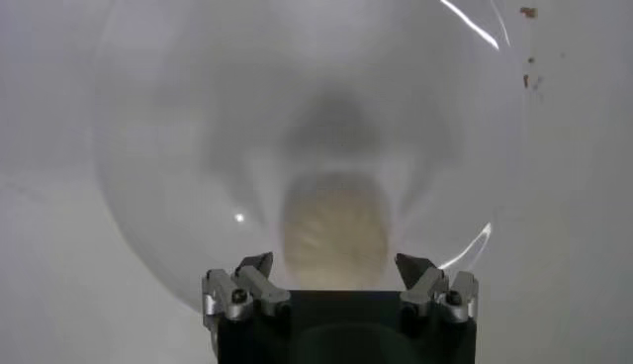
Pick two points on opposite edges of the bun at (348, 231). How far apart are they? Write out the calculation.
Real size ≈ 8.7 cm
Edge pixels: (283, 231), (388, 231)
Apparent size = 388 − 283 = 105 px
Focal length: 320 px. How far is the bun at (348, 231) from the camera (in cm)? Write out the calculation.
Depth = focal length × real size ÷ apparent size = 320 × 8.7 ÷ 105 = 26.5 cm
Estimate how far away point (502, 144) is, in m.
0.269
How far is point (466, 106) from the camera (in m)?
0.265
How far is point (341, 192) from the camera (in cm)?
26.4
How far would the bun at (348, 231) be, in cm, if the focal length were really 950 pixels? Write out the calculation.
Depth = focal length × real size ÷ apparent size = 950 × 8.7 ÷ 105 = 78.7 cm
